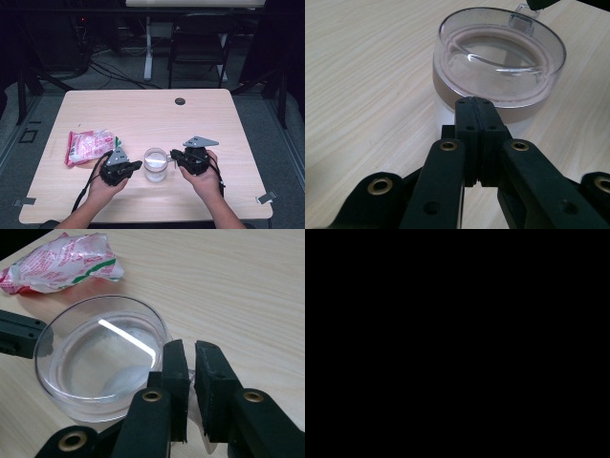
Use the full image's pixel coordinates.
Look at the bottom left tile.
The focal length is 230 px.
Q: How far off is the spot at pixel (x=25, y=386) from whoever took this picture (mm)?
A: Approximately 264 mm.
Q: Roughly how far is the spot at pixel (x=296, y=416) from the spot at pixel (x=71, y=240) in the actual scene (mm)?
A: Roughly 344 mm in a straight line.
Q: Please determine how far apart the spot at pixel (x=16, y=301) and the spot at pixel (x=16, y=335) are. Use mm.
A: 260 mm or so.
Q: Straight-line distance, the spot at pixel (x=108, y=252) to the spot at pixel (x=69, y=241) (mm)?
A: I'd say 66 mm.
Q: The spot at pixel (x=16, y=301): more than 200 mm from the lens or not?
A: Yes.
